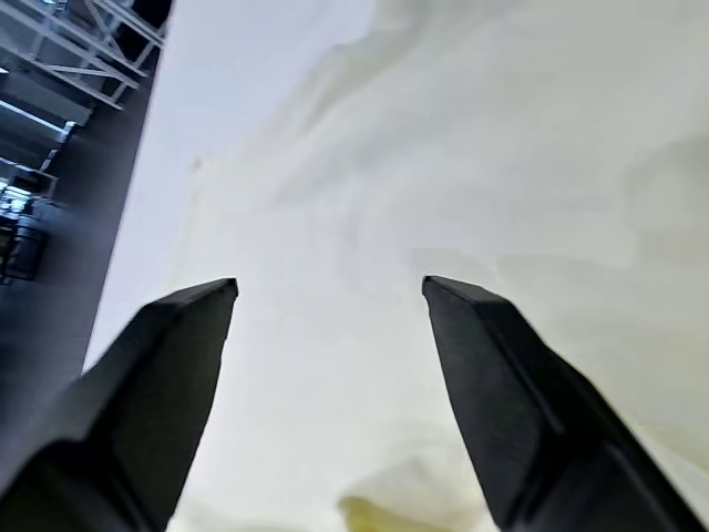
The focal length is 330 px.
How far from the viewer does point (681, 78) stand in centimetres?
12.6

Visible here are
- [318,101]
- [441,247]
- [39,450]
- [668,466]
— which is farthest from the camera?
[318,101]

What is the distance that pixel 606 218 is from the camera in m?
0.129

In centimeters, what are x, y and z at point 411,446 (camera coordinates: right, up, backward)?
(2.6, -7.4, -15.1)

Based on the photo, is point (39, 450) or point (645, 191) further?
point (645, 191)

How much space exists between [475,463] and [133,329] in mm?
76

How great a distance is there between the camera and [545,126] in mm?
158

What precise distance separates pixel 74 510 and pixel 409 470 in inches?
5.10

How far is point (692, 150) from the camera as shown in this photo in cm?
11.7

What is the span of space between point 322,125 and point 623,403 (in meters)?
0.278

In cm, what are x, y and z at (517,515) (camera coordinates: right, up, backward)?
(3.0, -4.2, -6.0)

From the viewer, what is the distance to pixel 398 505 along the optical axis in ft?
0.480

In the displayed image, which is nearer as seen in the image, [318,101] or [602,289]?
[602,289]

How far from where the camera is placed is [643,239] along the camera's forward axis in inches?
4.70

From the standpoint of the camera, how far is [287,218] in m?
0.287

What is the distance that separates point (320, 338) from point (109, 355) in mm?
157

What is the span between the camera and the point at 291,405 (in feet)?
0.697

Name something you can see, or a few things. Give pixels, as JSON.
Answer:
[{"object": "cloth", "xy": [465, 167]}]
